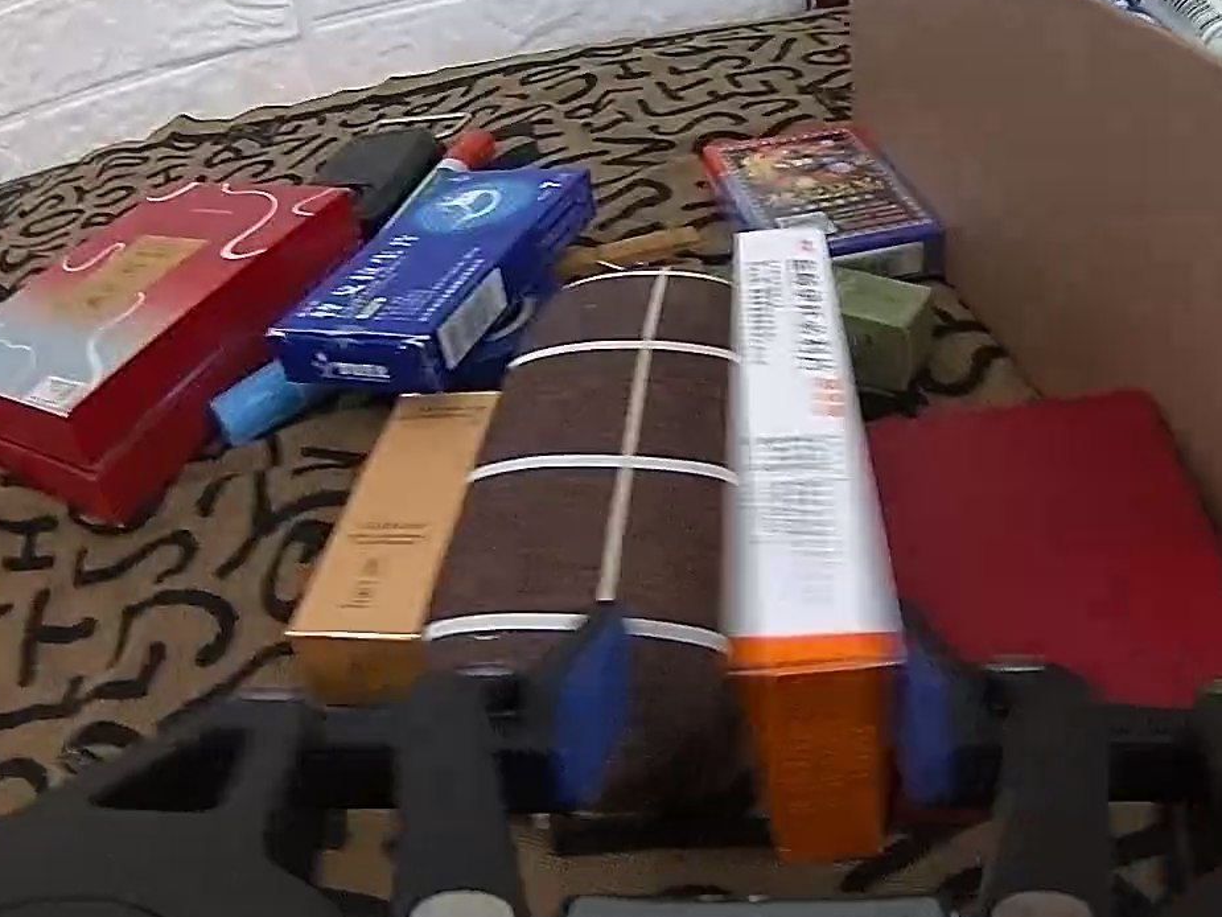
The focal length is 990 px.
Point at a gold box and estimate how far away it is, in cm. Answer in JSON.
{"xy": [398, 534], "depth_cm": 19.7}
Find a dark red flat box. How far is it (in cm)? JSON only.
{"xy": [1060, 546], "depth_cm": 17.9}
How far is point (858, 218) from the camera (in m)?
0.306
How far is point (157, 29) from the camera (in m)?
0.480
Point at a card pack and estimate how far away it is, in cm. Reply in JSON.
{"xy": [822, 184], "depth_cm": 32.8}
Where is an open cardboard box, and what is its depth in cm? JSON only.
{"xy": [1192, 227], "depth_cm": 17.9}
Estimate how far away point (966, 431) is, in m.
0.206
